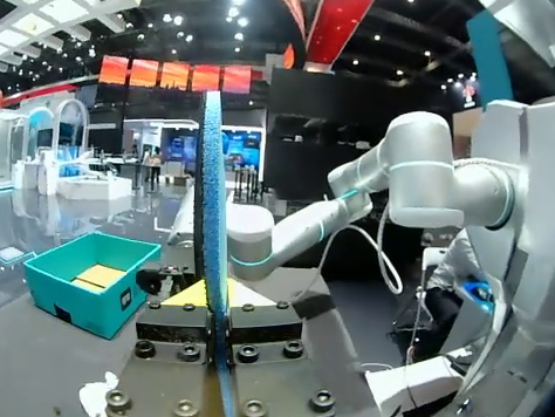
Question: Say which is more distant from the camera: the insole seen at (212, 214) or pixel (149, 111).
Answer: The more distant is pixel (149, 111).

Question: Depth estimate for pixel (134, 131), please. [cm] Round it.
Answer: Somewhere near 552cm.

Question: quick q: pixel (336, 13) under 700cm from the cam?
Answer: yes

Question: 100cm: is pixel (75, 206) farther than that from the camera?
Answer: yes

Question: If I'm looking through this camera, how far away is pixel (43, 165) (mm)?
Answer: 3195mm.

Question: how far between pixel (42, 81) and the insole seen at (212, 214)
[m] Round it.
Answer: I get 9.36m.

